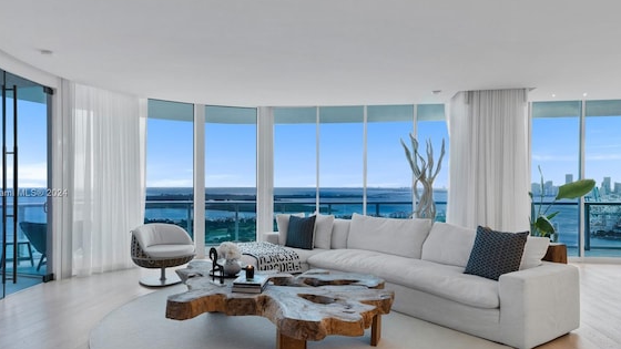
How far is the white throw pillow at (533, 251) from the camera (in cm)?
376.8
